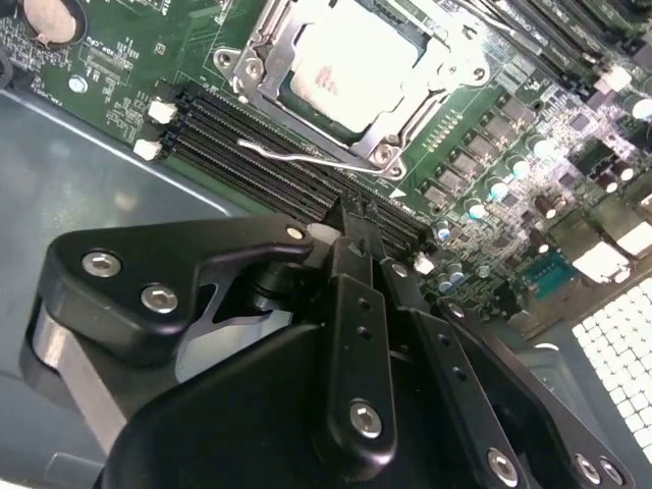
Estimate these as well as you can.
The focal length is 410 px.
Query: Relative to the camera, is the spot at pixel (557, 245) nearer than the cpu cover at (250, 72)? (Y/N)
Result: N
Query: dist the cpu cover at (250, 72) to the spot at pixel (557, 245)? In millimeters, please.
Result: That's roughly 175 mm.
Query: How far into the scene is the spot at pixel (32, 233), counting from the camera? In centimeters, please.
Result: Roughly 22.8 cm from the viewpoint.
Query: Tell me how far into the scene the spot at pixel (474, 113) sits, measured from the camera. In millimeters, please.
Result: The spot at pixel (474, 113) sits about 181 mm away.
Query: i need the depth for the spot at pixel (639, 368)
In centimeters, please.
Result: It's 17.2 cm away.
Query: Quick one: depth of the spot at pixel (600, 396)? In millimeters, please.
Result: The depth is 180 mm.
